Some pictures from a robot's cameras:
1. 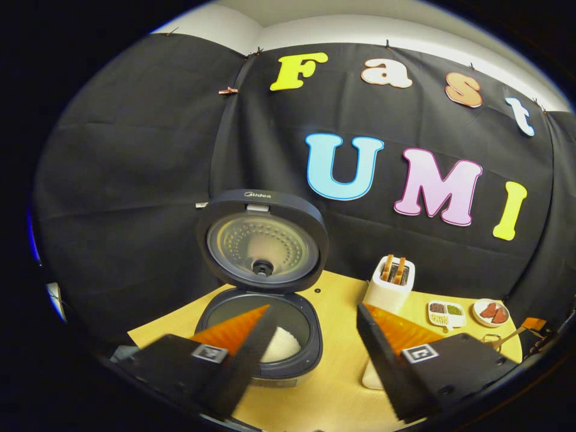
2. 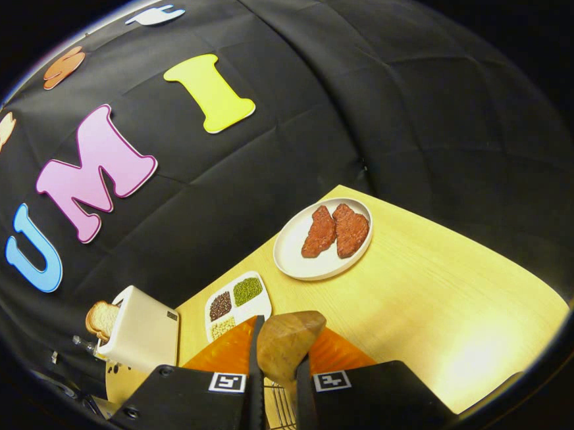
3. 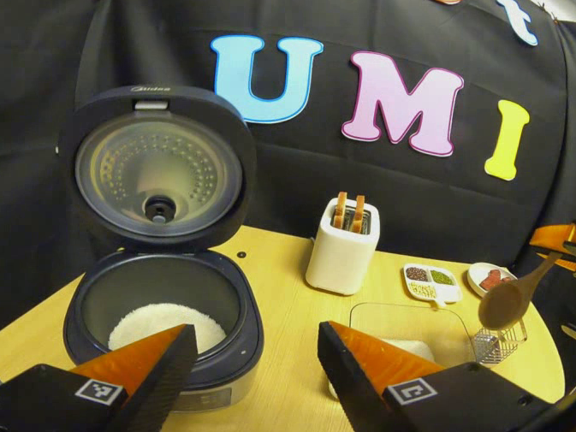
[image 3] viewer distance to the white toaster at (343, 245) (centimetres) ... 52
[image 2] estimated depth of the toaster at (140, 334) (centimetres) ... 28
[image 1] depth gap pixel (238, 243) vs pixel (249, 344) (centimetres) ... 25
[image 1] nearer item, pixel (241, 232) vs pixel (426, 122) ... pixel (241, 232)
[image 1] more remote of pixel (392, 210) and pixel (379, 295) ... pixel (392, 210)
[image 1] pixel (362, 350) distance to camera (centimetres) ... 35
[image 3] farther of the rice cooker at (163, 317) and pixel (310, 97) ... pixel (310, 97)
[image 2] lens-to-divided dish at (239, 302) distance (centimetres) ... 36
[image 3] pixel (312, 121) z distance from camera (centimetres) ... 75
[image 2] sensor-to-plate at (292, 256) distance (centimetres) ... 40
